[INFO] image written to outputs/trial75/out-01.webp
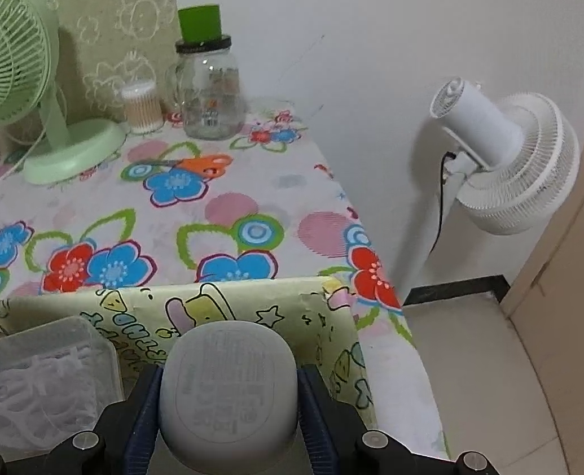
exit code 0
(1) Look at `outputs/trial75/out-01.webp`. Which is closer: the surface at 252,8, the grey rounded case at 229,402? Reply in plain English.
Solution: The grey rounded case at 229,402, I think.
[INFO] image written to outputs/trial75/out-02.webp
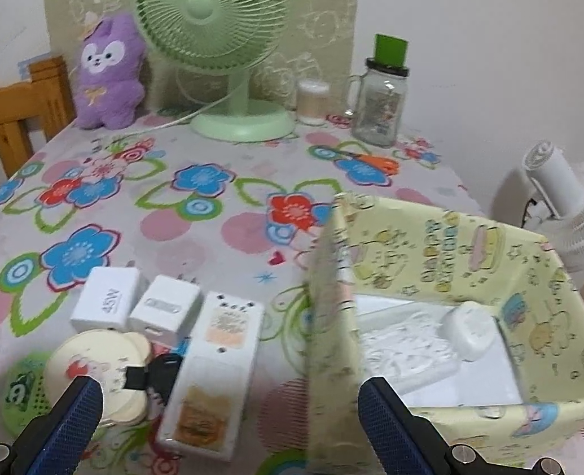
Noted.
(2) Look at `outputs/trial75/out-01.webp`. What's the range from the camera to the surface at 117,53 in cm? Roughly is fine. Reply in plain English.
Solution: I'd say 46 centimetres.
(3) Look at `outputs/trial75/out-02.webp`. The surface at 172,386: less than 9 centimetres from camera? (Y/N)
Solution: N.
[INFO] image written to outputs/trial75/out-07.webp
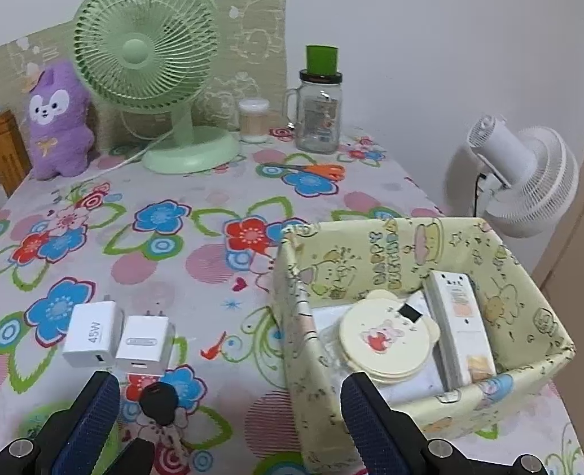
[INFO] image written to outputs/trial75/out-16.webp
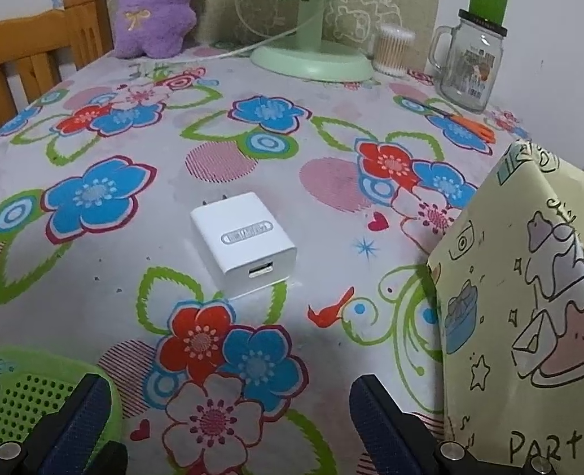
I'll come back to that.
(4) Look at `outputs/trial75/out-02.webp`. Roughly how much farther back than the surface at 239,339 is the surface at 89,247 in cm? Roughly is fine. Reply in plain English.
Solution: My estimate is 8 centimetres.
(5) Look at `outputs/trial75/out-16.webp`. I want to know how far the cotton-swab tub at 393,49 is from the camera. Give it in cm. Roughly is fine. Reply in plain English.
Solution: I'd say 45 centimetres.
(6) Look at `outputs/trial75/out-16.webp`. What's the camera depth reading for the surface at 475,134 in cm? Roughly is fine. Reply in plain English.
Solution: Estimated at 37 centimetres.
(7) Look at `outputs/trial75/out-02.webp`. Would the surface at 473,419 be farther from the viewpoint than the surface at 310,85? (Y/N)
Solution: N.
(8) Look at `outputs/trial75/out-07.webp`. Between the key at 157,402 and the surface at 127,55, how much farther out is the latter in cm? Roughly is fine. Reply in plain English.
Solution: 13 centimetres.
